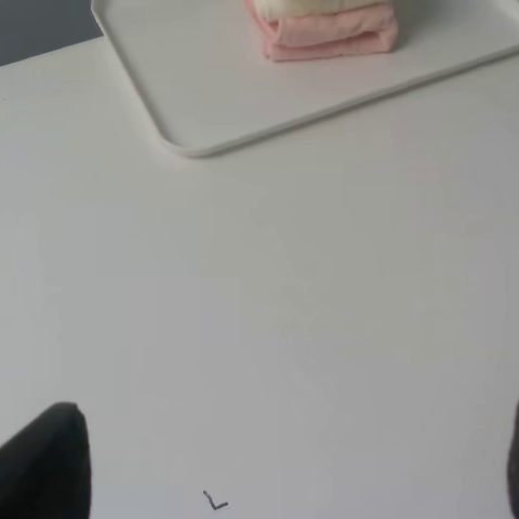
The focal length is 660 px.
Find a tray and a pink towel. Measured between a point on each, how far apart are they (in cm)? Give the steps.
Tray: pixel (194, 62), depth ≈ 62.4 cm
Pink towel: pixel (367, 29), depth ≈ 59.6 cm
Difference in the image plane ≈ 16.0 cm
Depth difference = 62.4 − 59.6 = 2.8 cm
Total distance = √(difference in the image plane² + depth difference²) = √(16.0² + 2.8²) = 16.2 cm
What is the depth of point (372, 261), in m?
0.470
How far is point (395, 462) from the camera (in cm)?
37.8
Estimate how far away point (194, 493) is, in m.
0.370
